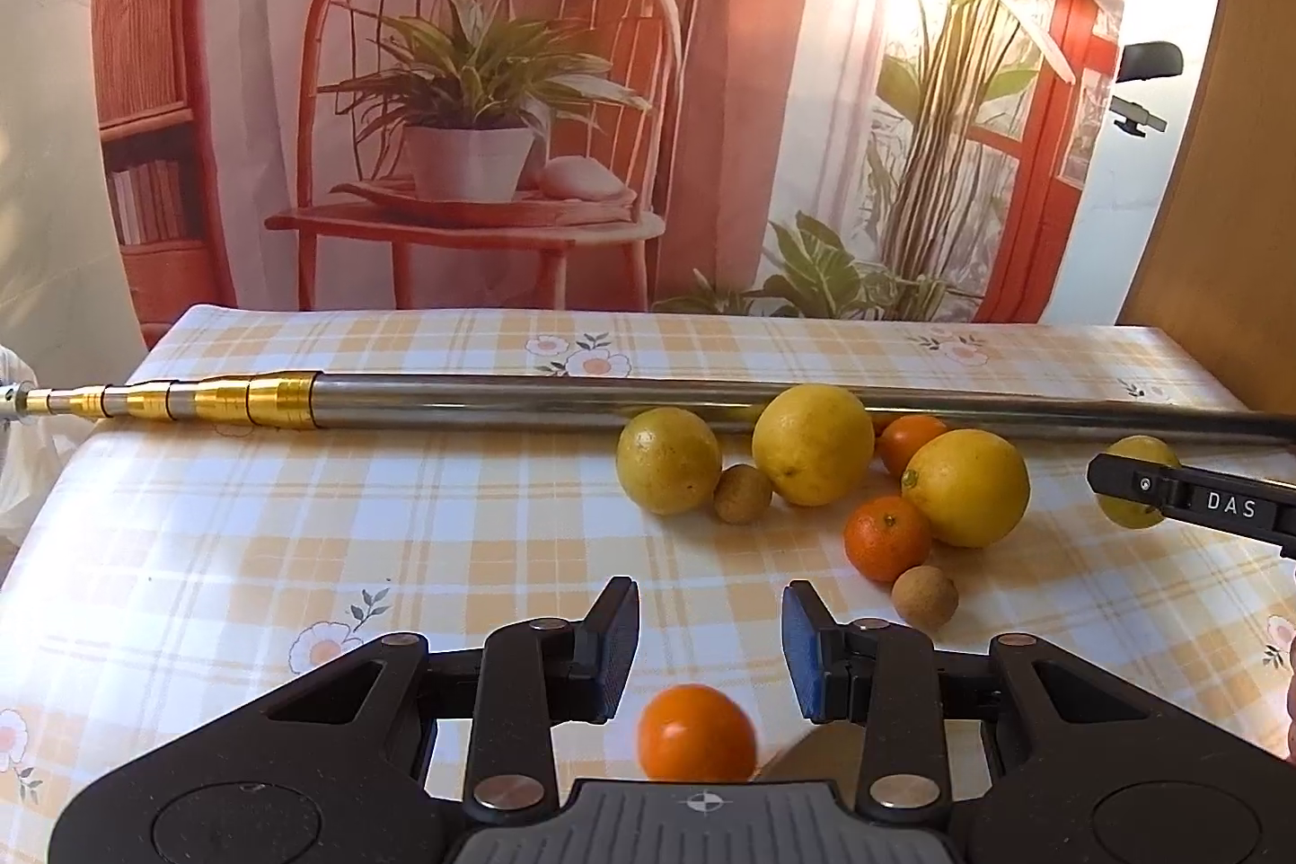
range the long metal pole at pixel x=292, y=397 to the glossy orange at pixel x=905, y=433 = 31.5 centimeters
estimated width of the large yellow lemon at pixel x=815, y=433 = 5.4 centimeters
